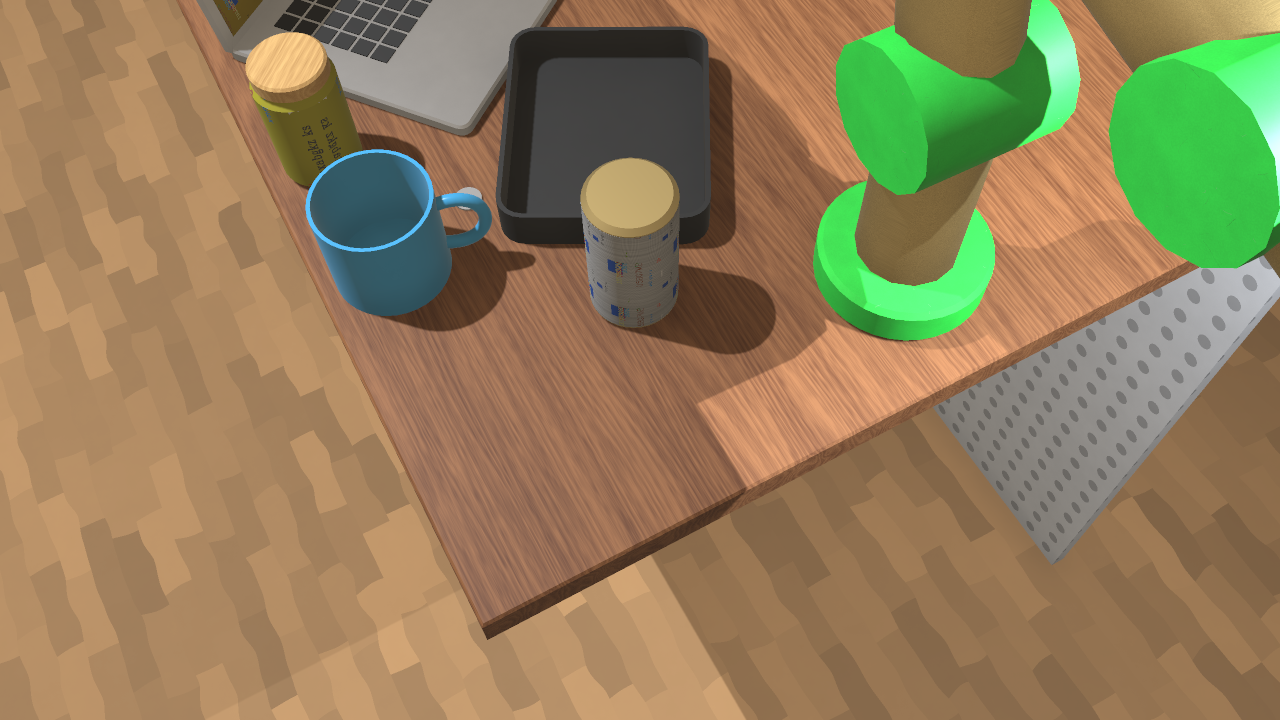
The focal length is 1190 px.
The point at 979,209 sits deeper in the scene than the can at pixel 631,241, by 5.8 inches.
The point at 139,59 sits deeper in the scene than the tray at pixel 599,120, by 48.4 inches.
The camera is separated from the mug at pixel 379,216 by 36.3 inches.
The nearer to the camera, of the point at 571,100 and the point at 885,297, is the point at 885,297.
